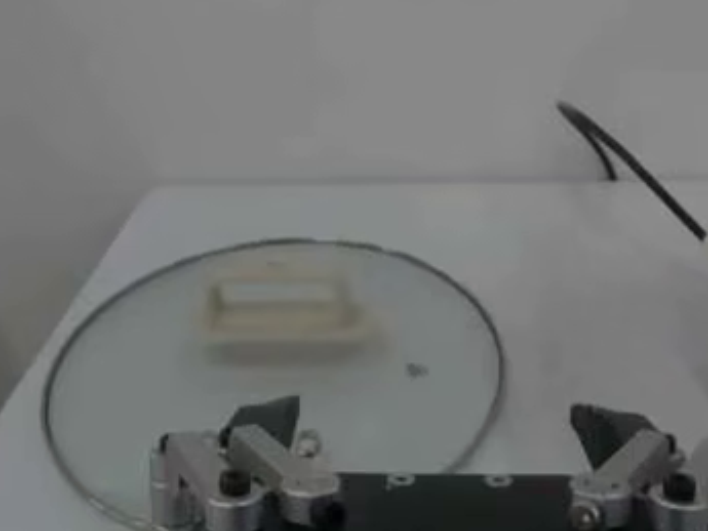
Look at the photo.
Q1. Depth of the point at (x=280, y=286) from the viewer in cm?
A1. 42.2 cm

Q2. how far away is the point at (x=195, y=378) from the camera in this shot
[cm]
A2. 42.3 cm

Q3. Which is at a greater distance from the camera, the point at (x=509, y=171) or the point at (x=152, y=345)?
A3. the point at (x=509, y=171)

Q4. In this picture, how far from the camera is the point at (x=427, y=222) in cm?
A4. 58.8 cm

Q5. Give me the range from the camera to the point at (x=395, y=238). [cm]
A5. 57.0 cm

